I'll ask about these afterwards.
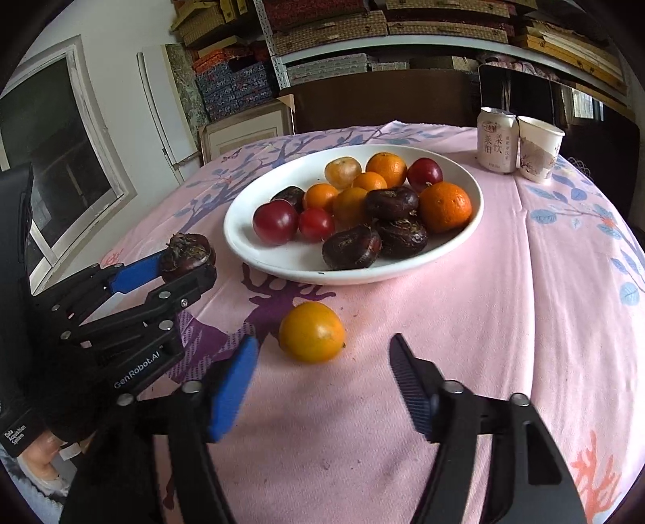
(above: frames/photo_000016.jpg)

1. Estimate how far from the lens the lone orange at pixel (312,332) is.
roughly 13.0 centimetres
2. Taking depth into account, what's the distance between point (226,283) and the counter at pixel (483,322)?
roughly 21.2 centimetres
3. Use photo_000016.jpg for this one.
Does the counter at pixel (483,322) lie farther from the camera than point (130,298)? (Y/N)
N
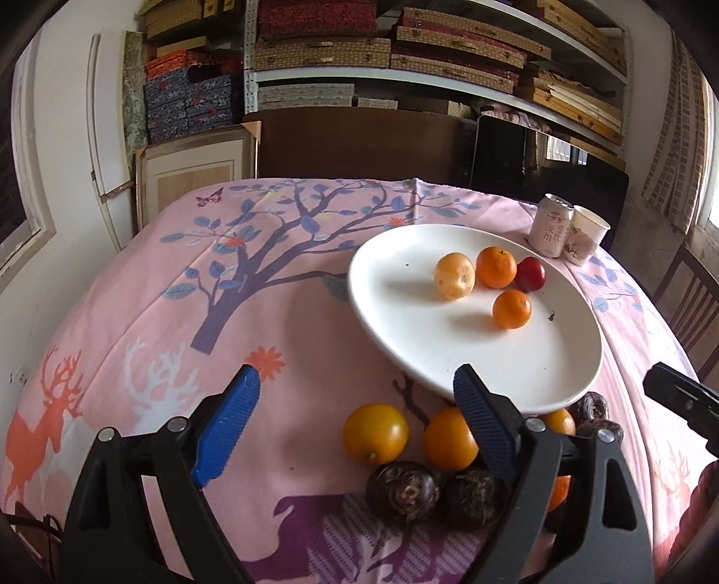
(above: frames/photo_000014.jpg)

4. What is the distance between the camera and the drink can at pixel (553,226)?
roughly 32.7 centimetres
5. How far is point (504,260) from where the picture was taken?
roughly 25.4 centimetres
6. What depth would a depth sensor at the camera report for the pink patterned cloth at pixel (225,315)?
roughly 23.5 centimetres
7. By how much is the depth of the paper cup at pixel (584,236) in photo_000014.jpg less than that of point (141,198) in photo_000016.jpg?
72.2 centimetres
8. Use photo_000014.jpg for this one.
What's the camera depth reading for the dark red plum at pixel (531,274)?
roughly 25.6 centimetres
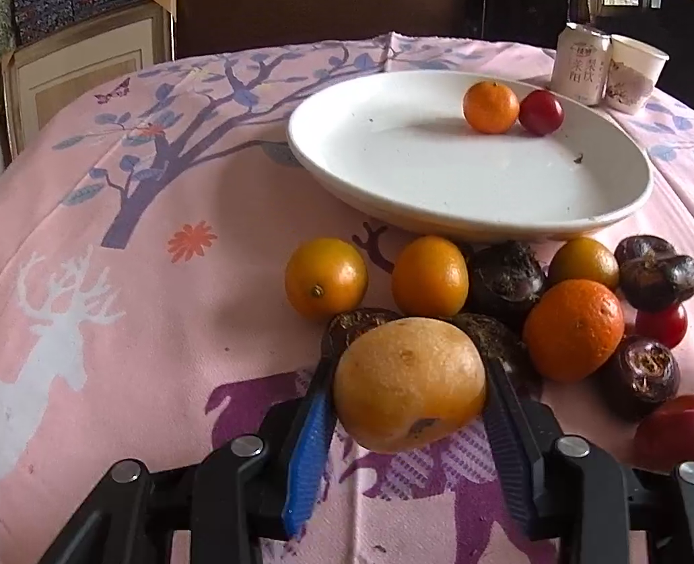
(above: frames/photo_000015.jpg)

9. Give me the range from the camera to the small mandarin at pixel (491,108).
roughly 28.6 centimetres
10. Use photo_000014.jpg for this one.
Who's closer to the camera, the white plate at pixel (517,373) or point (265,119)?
the white plate at pixel (517,373)
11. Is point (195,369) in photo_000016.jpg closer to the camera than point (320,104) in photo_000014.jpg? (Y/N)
Y
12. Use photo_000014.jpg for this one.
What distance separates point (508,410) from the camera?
roughly 7.6 centimetres
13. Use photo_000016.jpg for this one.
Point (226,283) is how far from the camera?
roughly 21.8 centimetres
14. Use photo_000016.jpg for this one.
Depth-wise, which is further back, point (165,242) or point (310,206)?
point (165,242)
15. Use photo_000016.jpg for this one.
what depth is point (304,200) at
roughly 23.2 centimetres
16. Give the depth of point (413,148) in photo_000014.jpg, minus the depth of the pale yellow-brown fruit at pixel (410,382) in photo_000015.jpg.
86.6 centimetres
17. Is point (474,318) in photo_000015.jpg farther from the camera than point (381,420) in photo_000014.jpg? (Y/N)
Y
